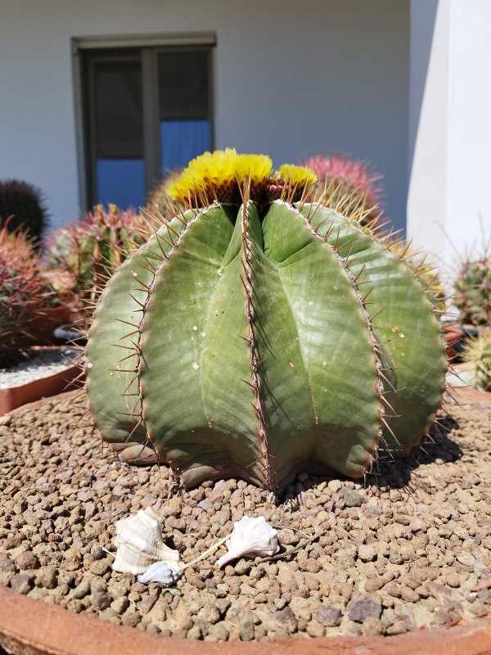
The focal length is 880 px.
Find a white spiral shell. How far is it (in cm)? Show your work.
Position in the image: (141, 544)
Edges: (132, 514), (147, 567)
Size in pixels = √((147 - 132)² + (567 - 514)²) = 55 px
Actual size ≈ 4.0 cm
Distance from the camera = focal length × actual size / size in pixels = 880 × 4.0 / 55 = 64.0 cm
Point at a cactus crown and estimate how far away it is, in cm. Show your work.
Position in the image: (261, 335)
Edges: (96, 310), (445, 364)
Size in pixels = √((445 - 96)² + (364 - 310)²) = 353 px
Actual size ≈ 28.3 cm
Distance from the camera = focal length × actual size / size in pixels = 880 × 28.3 / 353 = 70.5 cm
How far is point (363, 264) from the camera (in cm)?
72.5
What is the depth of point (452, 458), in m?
0.801
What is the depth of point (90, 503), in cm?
72.4
